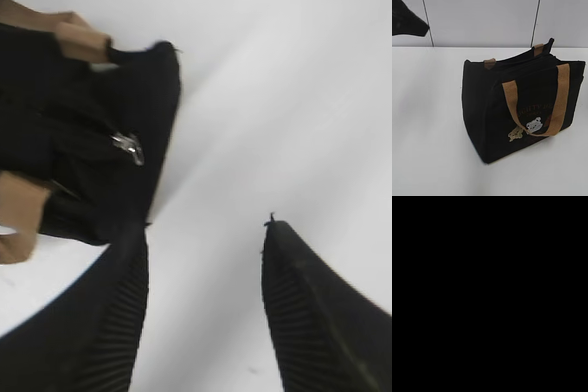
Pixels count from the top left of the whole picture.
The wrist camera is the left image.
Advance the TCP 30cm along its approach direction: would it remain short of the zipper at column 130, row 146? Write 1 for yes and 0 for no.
0
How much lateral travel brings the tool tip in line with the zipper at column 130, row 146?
That's 2in to the left.
